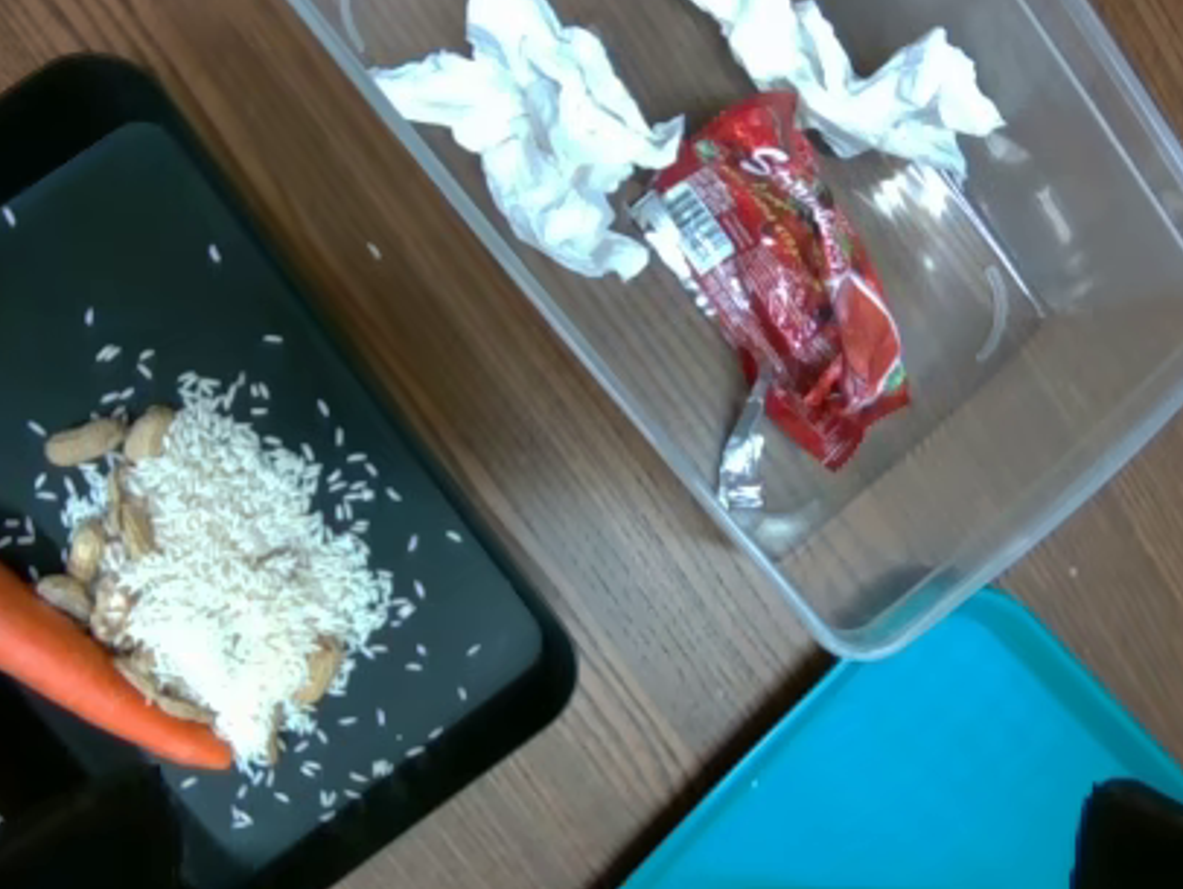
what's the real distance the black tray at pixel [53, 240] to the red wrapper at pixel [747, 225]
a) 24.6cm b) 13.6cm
a
